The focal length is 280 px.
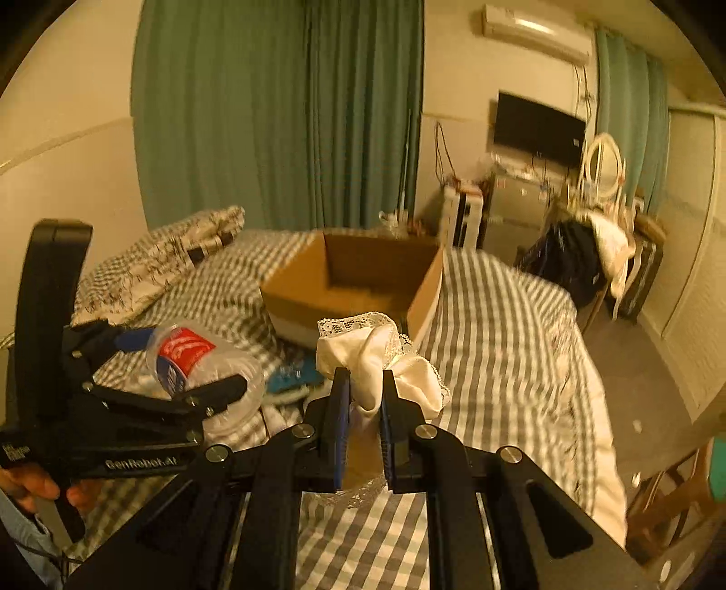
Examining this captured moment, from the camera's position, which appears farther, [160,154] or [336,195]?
[336,195]

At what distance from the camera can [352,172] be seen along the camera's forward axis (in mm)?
2170

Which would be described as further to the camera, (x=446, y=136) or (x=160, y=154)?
(x=446, y=136)

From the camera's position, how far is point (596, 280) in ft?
2.89

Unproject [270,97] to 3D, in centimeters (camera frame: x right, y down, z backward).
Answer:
(-62.1, -139.6, -143.0)

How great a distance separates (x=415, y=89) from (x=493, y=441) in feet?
7.64

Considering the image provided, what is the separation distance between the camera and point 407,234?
1802 mm

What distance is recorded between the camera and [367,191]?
222.7 cm

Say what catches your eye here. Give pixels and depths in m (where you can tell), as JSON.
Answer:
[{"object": "patterned pillow", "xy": [159, 263], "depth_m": 0.569}, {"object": "checked bedspread", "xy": [499, 345], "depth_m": 0.369}, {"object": "cream lace-trimmed cloth", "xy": [381, 359]}, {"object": "blue card", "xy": [291, 377], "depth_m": 0.363}]

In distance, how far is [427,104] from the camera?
1717mm

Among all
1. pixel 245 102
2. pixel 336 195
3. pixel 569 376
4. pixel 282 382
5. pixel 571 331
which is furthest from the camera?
pixel 336 195

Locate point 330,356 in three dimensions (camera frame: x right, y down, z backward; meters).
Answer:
(-0.015, 0.024, -0.128)

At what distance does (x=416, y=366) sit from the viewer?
128mm

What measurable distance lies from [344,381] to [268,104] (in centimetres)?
202.5

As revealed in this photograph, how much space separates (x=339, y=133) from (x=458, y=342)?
2225 mm

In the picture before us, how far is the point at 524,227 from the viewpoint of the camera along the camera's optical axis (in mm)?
1635

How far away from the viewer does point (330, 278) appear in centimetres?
55.6

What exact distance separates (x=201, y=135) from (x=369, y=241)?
4.061 ft
